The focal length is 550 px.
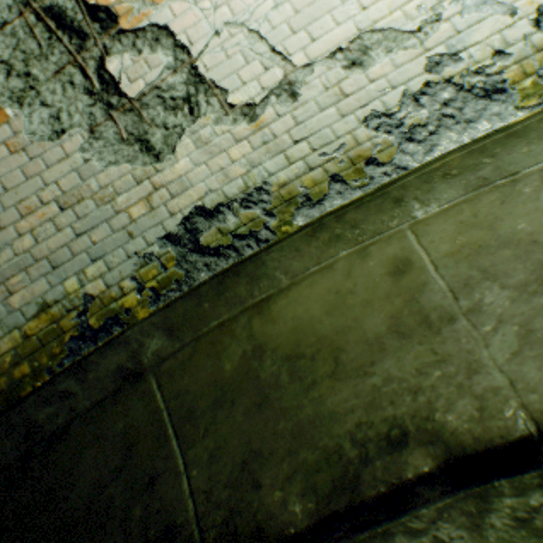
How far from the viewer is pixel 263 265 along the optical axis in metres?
3.35

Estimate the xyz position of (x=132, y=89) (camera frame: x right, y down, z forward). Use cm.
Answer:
(-85, -111, 314)

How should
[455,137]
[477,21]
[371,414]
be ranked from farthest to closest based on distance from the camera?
[455,137] > [477,21] > [371,414]

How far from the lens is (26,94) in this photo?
120 inches

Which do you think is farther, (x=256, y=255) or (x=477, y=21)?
(x=256, y=255)

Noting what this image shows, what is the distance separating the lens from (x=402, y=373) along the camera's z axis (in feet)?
8.38

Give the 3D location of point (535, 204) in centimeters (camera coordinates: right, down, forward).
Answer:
(125, -35, 277)

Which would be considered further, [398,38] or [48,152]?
[48,152]

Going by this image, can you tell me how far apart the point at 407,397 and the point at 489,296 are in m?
0.61

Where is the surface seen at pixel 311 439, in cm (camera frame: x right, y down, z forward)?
(15, 67, 251)

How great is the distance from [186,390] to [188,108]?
5.30ft

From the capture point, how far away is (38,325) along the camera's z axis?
3294 millimetres

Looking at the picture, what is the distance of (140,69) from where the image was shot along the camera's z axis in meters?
3.09

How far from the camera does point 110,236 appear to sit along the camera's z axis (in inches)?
131

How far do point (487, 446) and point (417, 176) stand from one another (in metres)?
1.52

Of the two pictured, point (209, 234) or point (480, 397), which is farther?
point (209, 234)

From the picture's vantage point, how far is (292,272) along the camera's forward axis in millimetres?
3363

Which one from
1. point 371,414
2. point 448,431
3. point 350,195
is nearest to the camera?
point 448,431

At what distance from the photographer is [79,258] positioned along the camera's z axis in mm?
3323

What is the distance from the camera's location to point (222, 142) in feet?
10.6

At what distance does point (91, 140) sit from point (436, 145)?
2.03m

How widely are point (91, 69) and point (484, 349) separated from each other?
2.55 meters

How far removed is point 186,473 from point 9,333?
139 cm
